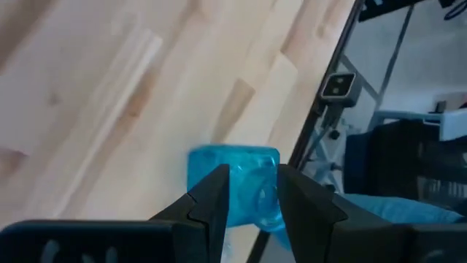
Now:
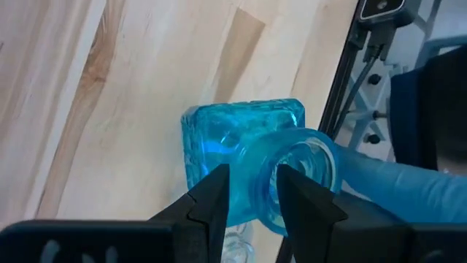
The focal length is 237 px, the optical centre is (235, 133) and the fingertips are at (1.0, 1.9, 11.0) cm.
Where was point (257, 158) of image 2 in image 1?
[250, 186]
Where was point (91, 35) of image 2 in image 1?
[135, 84]
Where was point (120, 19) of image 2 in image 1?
[157, 75]
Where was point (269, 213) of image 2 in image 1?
[261, 220]
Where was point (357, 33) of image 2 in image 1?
[318, 106]
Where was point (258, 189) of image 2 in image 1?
[251, 203]
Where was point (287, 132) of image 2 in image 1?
[268, 169]
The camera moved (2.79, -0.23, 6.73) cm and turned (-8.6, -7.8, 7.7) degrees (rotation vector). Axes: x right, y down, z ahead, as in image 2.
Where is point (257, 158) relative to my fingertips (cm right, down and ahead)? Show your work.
Match in image 1: (250, 186)
Lens distortion: small
With the camera's turn undone = (250, 186) rotated by (8.6, 7.8, -7.7) degrees = (287, 146)
Disparity in x = 287 − 257 = 30 px
Pixels from centre = 287 − 235 = 52 px
Depth = (focal length × move right − pixels from centre × move ahead) ÷ disparity = (237 × 2.79 − 52 × 6.73) ÷ 30 = (661.23 − 349.96) ÷ 30 = 311.27 ÷ 30 = 10.4 cm
Right of the camera = (x − centre x) × depth ÷ focal length = (257 − 235) × 10.4 ÷ 237 = 1.0 cm
Down from the camera = (y − centre y) × depth ÷ focal length = (158 − 133) × 10.4 ÷ 237 = 1.1 cm
Offset = (right, down, depth) − fingertips = (1.0, 1.1, 10.4) − (1.0, 1.9, 11.0) = (0.0, -0.8, -0.6) cm
Is that point where the fingertips would close? yes
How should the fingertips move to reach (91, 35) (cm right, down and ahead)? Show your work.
Match in image 1: (135, 84)
Lens distortion: small
With the camera's turn undone = (135, 84) rotated by (8.6, 7.8, -7.7) degrees = (160, 61)
Disparity in x = 160 − 91 = 69 px
Pixels from centre = 160 − 235 = -75 px
Depth = (focal length × move right − pixels from centre × move ahead) ÷ disparity = (237 × 2.79 − (-75) × 6.73) ÷ 69 = (661.23 − (-504.75)) ÷ 69 = 1165.98 ÷ 69 = 16.9 cm
Right of the camera = (x − centre x) × depth ÷ focal length = (91 − 235) × 16.9 ÷ 237 = -10.3 cm
Down from the camera = (y − centre y) × depth ÷ focal length = (35 − 133) × 16.9 ÷ 237 = -7.0 cm
Offset = (right, down, depth) − fingertips = (-10.3, -7.0, 16.9) − (1.0, 1.9, 11.0) = (-11.3, -8.9, 5.9) cm
Is that point where the fingertips would close? no
